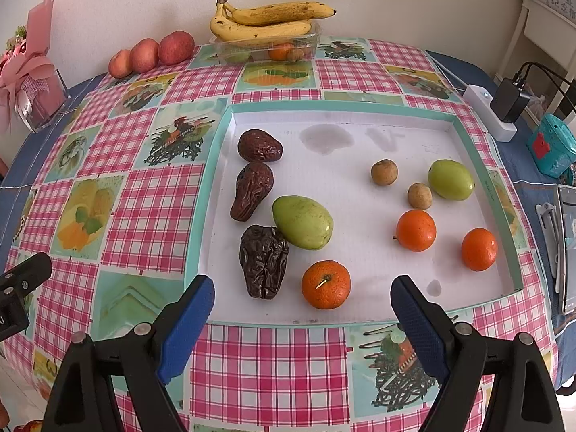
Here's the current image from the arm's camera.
> Find the true width of the green fruit seen at 302,220. (Unit: inches)
It's about 1.8 inches across.
> depth from camera for the green fruit seen at 302,220
(Unit: inches)
I'd estimate 7.0 inches.
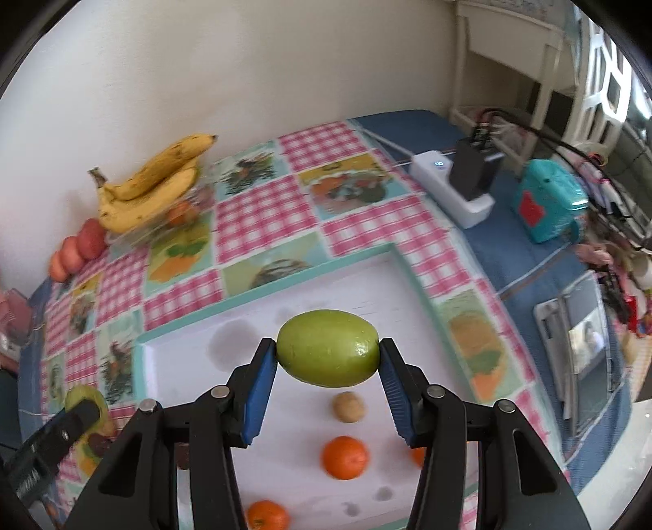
> depth from camera for the white tray seen at 184,361
(Unit: inches)
I'd estimate 8.5 inches.
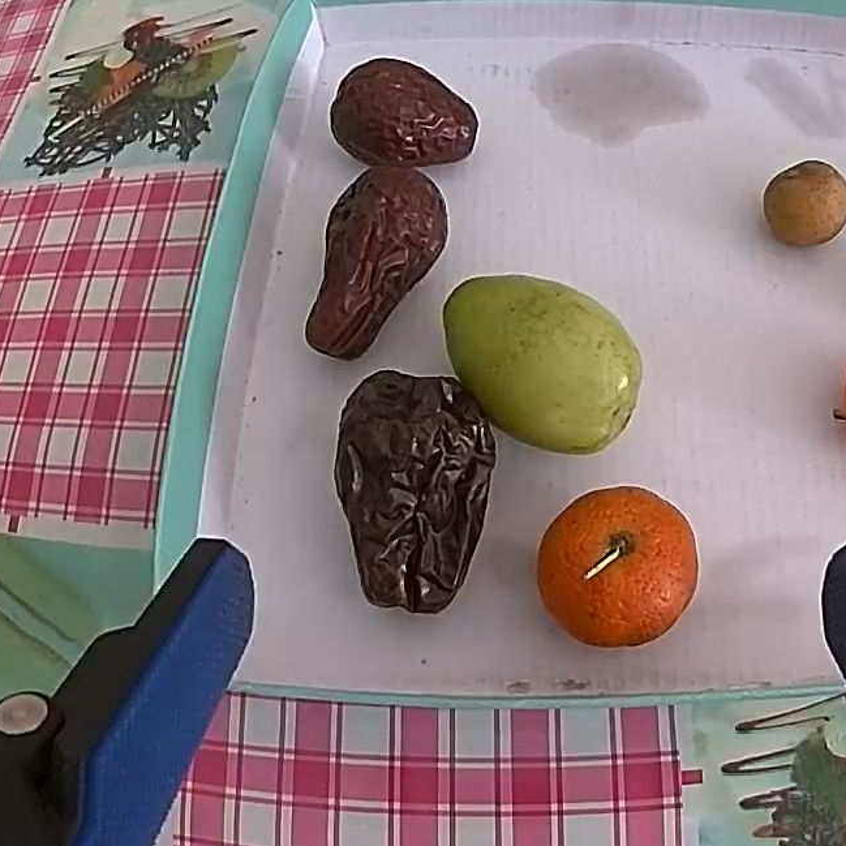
> depth from camera for the green fruit seen at 553,369
(Unit: inches)
I'd estimate 6.9 inches.
